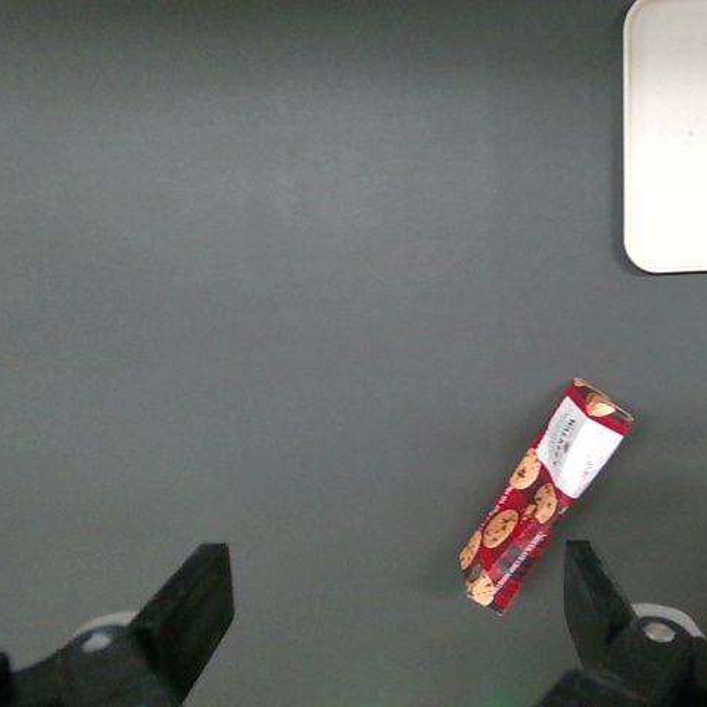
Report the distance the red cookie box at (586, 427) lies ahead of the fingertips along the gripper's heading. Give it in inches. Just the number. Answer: 13.9
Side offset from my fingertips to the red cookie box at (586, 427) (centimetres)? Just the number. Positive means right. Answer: 15.3
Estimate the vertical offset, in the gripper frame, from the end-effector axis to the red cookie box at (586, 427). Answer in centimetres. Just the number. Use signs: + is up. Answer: -6.9
